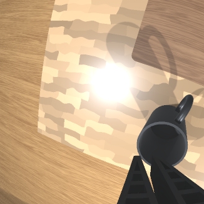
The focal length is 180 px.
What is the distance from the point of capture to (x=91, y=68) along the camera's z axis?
341 millimetres

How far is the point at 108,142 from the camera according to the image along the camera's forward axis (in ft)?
1.168

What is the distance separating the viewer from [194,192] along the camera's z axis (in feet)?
0.200

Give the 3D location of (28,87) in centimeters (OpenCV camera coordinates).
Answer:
(-59.4, -11.3, 137.0)

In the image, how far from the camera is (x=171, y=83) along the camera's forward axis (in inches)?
11.30

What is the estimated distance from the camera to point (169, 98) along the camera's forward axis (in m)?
0.293

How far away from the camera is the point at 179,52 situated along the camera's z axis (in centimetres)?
27.1

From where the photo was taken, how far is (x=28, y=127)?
145.6cm

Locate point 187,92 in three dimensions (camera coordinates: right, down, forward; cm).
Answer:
(14.3, -1.6, 27.8)

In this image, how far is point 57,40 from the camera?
360 mm

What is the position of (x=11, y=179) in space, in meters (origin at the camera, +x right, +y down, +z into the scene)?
(-1.059, 0.886, 1.778)

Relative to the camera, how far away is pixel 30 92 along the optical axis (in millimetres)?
1369
